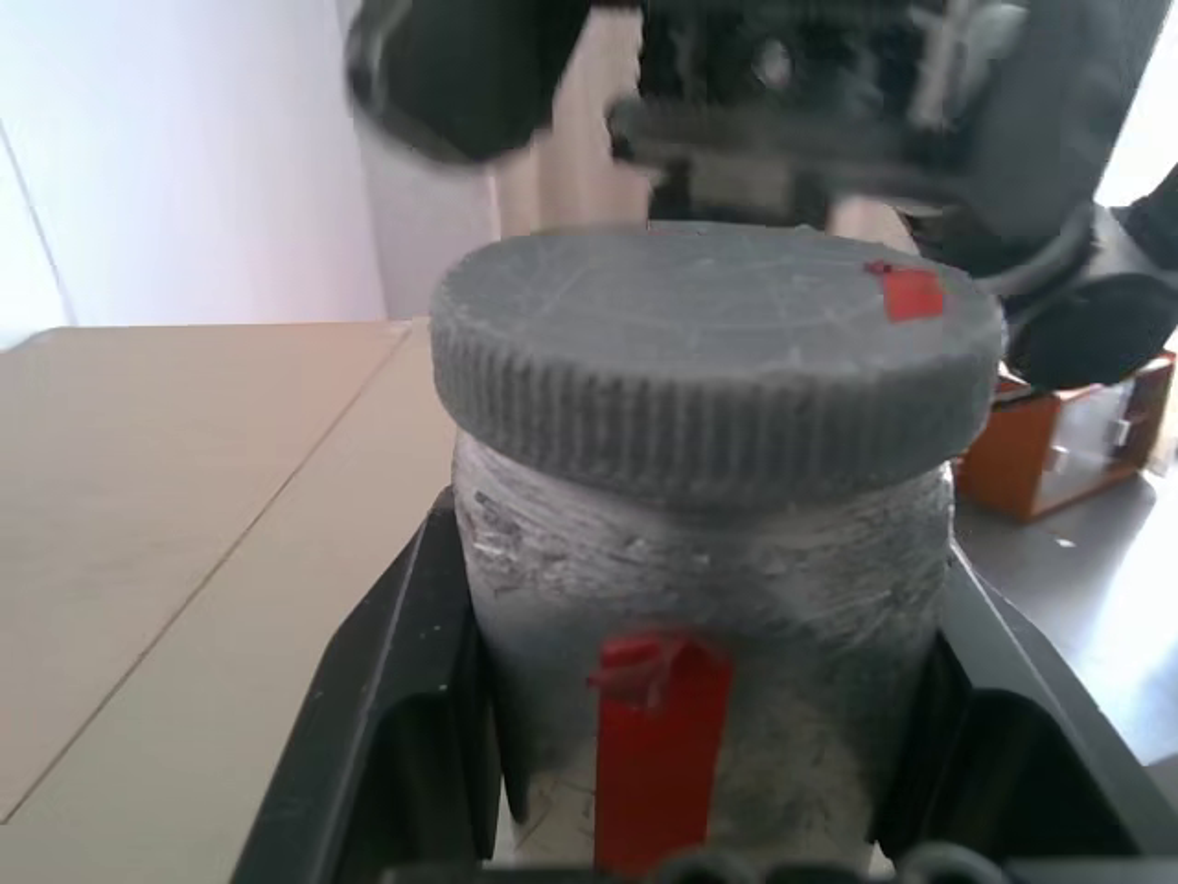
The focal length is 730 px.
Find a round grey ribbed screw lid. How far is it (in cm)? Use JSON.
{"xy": [770, 382], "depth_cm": 5.0}
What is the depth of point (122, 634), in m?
0.323
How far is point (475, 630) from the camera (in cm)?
6.6
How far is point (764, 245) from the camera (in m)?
0.070
